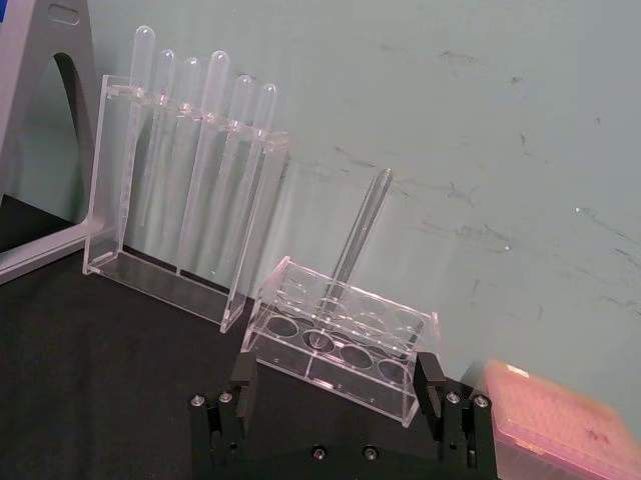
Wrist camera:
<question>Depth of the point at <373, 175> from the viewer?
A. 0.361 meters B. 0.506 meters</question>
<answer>A.</answer>
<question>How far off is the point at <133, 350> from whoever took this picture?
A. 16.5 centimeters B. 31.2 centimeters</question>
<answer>B.</answer>
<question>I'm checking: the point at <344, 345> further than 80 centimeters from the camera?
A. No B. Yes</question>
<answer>A.</answer>
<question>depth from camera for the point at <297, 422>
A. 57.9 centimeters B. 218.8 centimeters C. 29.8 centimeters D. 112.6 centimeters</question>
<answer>C.</answer>
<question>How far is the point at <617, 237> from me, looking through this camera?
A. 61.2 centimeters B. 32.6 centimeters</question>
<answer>B.</answer>
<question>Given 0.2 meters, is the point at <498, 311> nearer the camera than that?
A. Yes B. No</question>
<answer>B.</answer>
